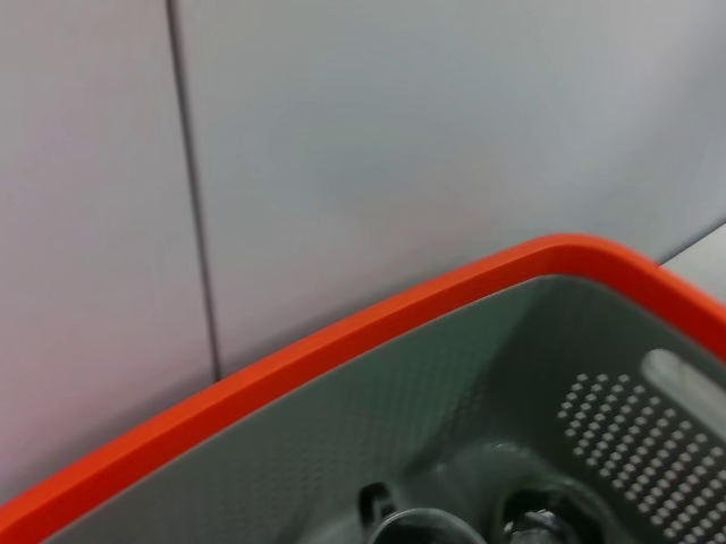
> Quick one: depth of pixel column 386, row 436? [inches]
about 16.3 in
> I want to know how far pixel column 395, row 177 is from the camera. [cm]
about 32.8 cm
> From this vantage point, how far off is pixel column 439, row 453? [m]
about 0.476 m
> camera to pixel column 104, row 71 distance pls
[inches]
about 8.3 in
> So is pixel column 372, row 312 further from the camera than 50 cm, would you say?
no
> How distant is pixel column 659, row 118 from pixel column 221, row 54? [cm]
about 34.8 cm
